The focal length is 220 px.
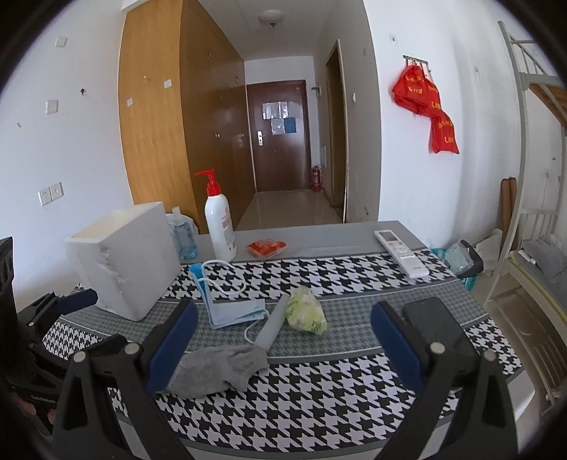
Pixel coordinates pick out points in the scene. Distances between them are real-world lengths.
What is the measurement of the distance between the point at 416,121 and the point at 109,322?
65.97 inches

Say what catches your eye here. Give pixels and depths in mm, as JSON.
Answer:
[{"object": "crumpled yellow-green cloth", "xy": [307, 313], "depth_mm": 273}, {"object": "remote", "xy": [400, 253], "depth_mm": 397}, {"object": "blue bottle", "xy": [183, 239], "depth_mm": 465}, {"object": "white pump bottle", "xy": [220, 219], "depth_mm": 414}, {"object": "folded blue face mask", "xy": [230, 308], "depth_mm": 318}, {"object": "grey sock", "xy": [220, 366], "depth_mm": 212}]

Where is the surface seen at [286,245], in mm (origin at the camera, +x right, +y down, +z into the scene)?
(5, 9, 477)

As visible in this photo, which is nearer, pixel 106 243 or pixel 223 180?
pixel 106 243

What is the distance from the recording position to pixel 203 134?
60.79 inches

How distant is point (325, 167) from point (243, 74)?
218.1 centimetres

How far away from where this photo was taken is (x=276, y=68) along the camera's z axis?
9.461 feet

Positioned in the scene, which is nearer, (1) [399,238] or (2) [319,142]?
(1) [399,238]

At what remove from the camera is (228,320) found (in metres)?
0.298

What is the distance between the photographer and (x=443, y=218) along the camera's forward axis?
52.57 inches

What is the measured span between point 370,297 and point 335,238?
217 mm

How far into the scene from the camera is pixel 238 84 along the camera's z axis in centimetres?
257.5

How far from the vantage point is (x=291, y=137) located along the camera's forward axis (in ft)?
11.420

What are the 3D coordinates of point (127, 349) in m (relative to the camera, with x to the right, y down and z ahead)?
(-0.061, 0.043, 0.061)

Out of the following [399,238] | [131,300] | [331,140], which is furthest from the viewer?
[331,140]

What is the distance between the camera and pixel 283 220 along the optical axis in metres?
2.650

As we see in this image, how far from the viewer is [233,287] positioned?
1.257 ft

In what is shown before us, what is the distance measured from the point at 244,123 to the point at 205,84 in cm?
170.8
